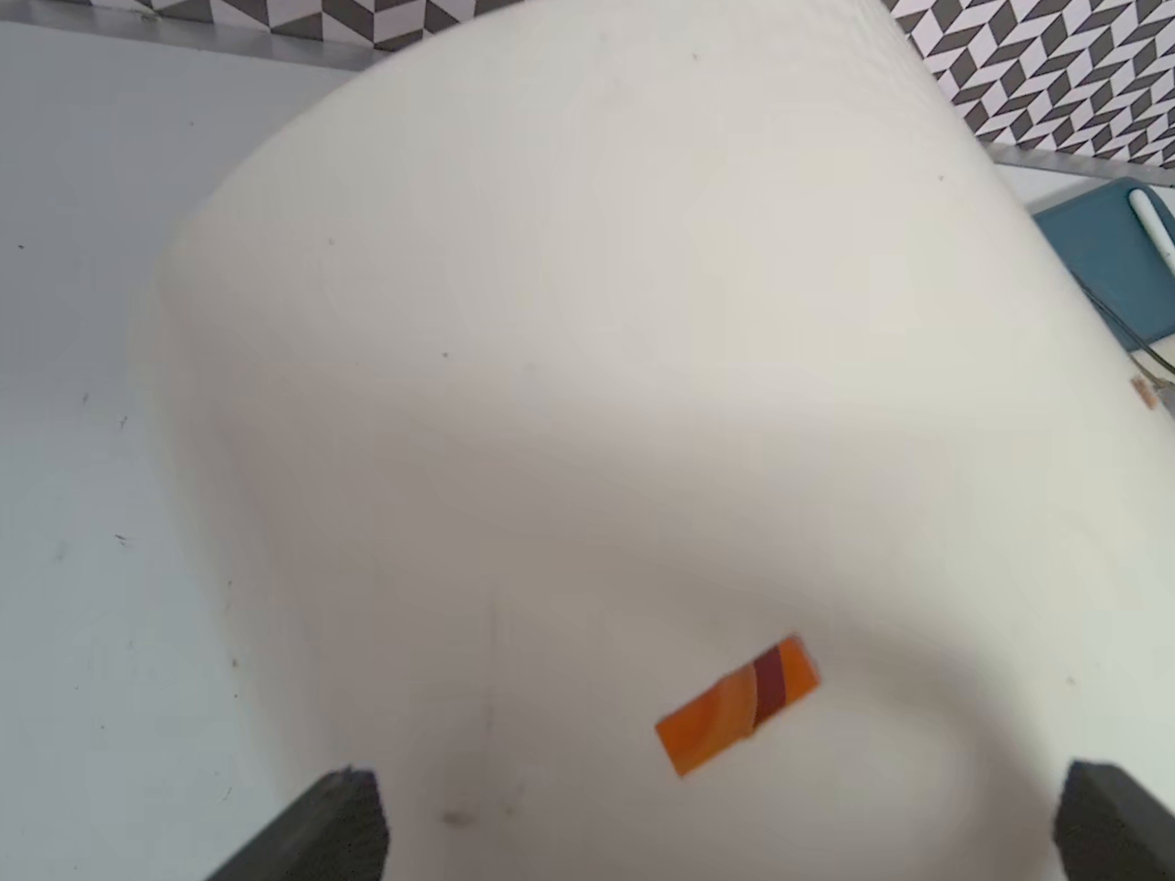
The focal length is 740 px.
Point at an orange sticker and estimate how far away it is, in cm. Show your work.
Pixel: (758, 688)
Edge pixels: (667, 754), (808, 656)
Apparent span = √((808 − 667)² + (754 − 656)²) = 172 px
Physical span ≈ 2.2 cm
Distance from the camera = focal length × physical span / apparent span = 740 × 2.2 / 172 = 9.5 cm
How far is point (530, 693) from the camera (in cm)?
10.1
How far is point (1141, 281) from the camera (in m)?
0.591
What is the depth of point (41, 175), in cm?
32.2
